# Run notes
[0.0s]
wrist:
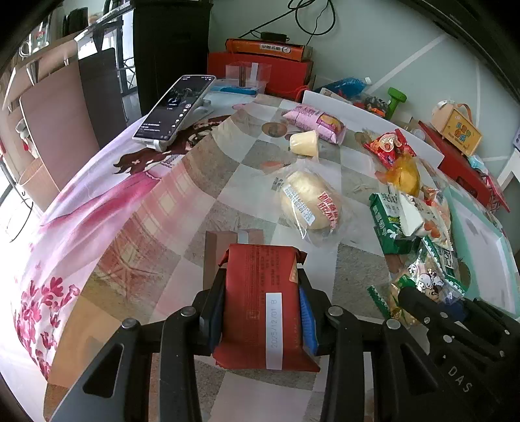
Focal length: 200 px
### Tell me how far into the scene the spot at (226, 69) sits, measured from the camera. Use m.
0.385 m

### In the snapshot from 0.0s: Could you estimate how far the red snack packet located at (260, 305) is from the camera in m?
0.092 m

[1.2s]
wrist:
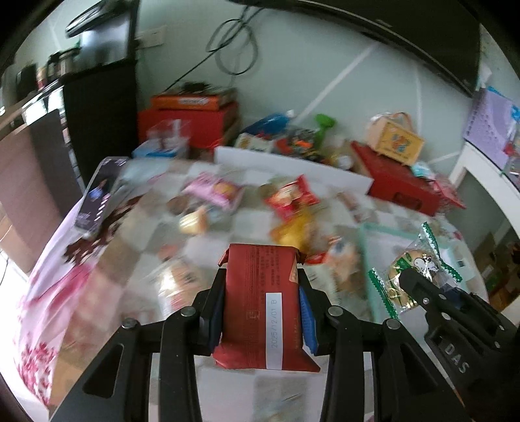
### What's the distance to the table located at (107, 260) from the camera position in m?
0.206 m

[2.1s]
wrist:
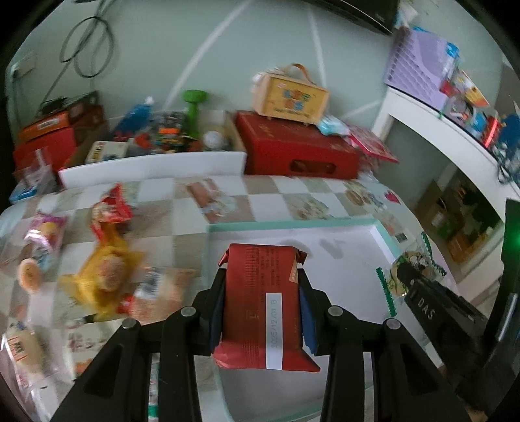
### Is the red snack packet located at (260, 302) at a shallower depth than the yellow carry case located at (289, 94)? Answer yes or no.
yes

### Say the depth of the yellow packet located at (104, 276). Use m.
0.150 m

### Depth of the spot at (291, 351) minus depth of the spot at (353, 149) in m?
-0.455 m

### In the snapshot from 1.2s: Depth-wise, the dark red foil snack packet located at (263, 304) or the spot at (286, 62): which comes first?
the dark red foil snack packet located at (263, 304)

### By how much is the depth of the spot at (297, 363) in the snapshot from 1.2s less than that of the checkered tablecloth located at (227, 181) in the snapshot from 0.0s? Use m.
0.122 m

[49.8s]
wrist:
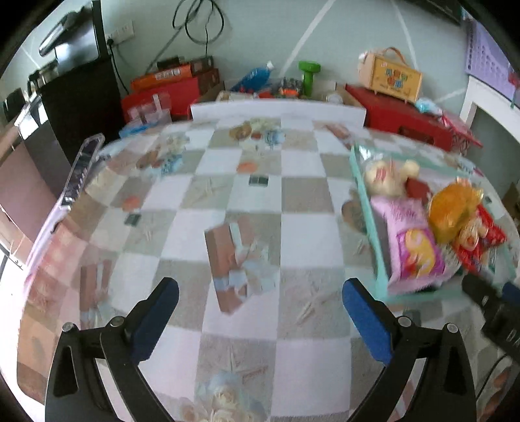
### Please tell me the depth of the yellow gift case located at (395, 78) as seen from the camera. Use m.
0.395 m

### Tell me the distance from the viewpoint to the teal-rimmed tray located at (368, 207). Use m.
0.189 m

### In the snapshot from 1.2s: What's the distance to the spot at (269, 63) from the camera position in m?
0.518 m

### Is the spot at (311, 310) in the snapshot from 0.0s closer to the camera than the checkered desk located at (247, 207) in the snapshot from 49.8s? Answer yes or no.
yes

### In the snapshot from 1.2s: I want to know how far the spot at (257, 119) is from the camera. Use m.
0.673 m

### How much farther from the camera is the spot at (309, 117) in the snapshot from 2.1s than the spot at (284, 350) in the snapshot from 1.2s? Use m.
0.465 m

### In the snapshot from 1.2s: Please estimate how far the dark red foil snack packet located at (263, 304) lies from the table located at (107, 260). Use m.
0.231 m

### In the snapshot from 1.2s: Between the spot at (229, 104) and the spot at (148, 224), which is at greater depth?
the spot at (229, 104)

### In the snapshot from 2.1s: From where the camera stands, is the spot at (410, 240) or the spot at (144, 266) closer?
the spot at (144, 266)

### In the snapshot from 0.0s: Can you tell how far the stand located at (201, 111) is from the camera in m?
0.303 m

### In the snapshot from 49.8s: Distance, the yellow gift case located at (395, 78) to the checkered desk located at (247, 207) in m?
0.654 m

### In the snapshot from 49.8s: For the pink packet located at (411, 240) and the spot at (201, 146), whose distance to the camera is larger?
the spot at (201, 146)

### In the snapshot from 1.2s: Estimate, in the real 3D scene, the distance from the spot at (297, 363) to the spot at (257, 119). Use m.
0.749 m

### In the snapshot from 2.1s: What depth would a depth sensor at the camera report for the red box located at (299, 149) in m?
0.452 m

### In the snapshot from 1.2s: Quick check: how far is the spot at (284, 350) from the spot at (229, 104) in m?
0.671 m

